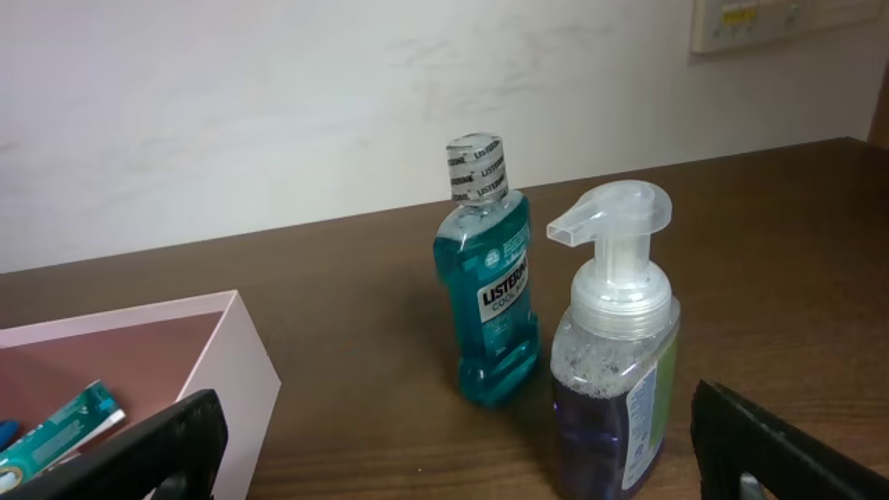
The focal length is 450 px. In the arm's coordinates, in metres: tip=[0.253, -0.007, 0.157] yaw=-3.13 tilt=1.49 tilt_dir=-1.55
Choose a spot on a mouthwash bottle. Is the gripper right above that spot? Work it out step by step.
Mouthwash bottle: pixel (489, 278)
Going straight down, the gripper lands: below the picture
Offset right in the picture ≈ 0.018 m
Offset up in the picture ≈ 0.155 m
Picture right, in the arm's axes = (cos(yaw), sin(yaw)) = (cos(-3.13), sin(-3.13)) = (-1.000, -0.012)
Picture up, in the arm's axes = (-sin(yaw), cos(yaw)) = (0.012, -1.000)
Move = offset right × picture right + offset up × picture up = 0.018 × (-1.000, -0.012) + 0.155 × (0.012, -1.000) = (-0.016, -0.155) m
Goal = tip + move = (0.253, -0.007) + (-0.016, -0.155) = (0.237, -0.162) m
Length of the move = √((-0.016)² + (-0.155)²) = 0.156 m
Lined up (within 0.02 m)? 0.156 ≥ 0.02, so no
